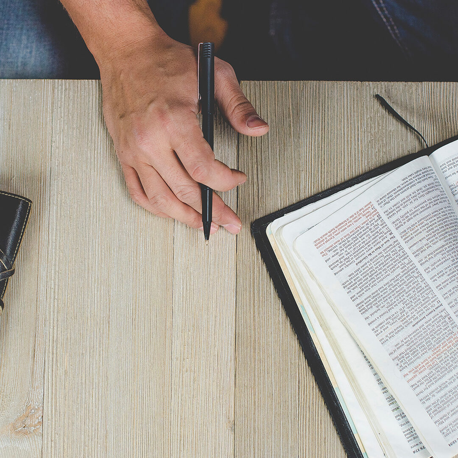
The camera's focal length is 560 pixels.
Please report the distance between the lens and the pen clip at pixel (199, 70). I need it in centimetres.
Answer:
39.4 cm
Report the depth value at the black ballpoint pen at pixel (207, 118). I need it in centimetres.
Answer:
38.7 cm
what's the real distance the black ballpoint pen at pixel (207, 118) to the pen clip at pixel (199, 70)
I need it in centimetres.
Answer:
3.6 cm
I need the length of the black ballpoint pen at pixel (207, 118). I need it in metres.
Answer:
0.138 m
